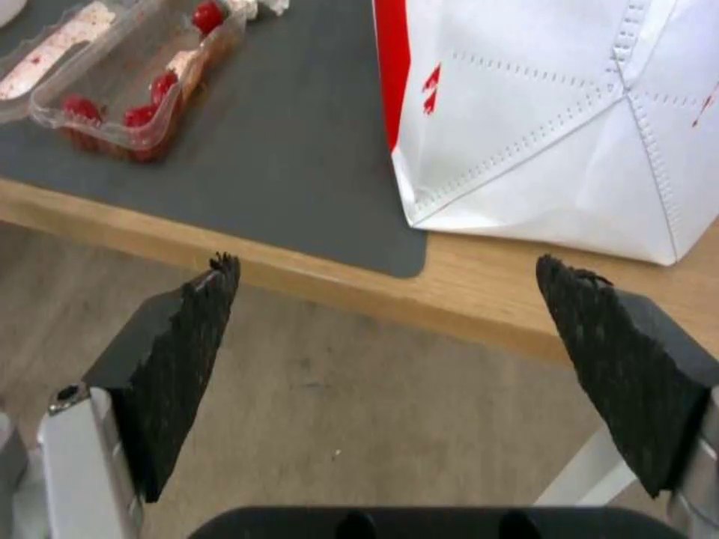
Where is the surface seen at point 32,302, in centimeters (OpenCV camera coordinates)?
(-102.2, 7.8, 112.3)

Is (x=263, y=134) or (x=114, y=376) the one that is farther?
(x=263, y=134)

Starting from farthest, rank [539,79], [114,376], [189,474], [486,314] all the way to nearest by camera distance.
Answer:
1. [189,474]
2. [486,314]
3. [539,79]
4. [114,376]

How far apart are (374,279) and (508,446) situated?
0.945 m

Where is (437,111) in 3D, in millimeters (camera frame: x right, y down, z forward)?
(48, -74, 228)

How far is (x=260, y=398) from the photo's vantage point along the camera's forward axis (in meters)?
1.033

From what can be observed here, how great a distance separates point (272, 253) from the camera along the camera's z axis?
0.266 metres

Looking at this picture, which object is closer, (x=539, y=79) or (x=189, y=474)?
(x=539, y=79)

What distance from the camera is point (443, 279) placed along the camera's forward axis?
25.2cm

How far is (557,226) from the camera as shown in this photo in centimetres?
24.8

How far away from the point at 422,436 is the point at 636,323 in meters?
0.996

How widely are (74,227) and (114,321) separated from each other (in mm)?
1010

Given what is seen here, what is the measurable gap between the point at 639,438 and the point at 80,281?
4.810 ft

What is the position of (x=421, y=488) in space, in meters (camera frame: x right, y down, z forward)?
(0.159, 0.433, 0.957)

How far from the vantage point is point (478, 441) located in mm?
1024

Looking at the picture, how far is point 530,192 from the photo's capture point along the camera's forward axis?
0.236 m

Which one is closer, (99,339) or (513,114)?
(513,114)

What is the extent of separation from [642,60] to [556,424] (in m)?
1.066

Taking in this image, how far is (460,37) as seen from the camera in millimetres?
205

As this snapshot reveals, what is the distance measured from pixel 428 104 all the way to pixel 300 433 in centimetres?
89.7

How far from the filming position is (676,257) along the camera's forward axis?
252mm

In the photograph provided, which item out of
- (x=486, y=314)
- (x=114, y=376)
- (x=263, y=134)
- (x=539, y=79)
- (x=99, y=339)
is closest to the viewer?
(x=114, y=376)

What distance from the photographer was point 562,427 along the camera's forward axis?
3.485ft
